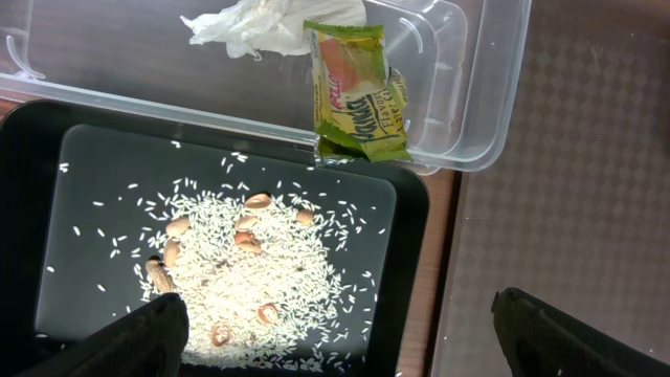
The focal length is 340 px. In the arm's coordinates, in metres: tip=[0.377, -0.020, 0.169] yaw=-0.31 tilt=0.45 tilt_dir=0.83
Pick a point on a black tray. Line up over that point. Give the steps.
Black tray: pixel (45, 136)
Where the gripper would land: (291, 221)
Gap right in the image ≈ -0.161 m
Gap up in the image ≈ 0.060 m
Image right, in the arm's axes = (cos(yaw), sin(yaw)) = (cos(-0.31), sin(-0.31)) = (0.952, -0.305)
Image up, in the arm's axes = (-sin(yaw), cos(yaw)) = (0.305, 0.952)
Move = gap right × image right + gap up × image up = -0.161 × (0.952, -0.305) + 0.060 × (0.305, 0.952) = (-0.135, 0.106) m
Target = tip + move = (0.377, -0.020) + (-0.135, 0.106) = (0.242, 0.086) m
Distance to move = √((-0.135)² + 0.106²) = 0.172 m
Lined up to begin with (within 0.02 m)? 0.172 ≥ 0.02, so no
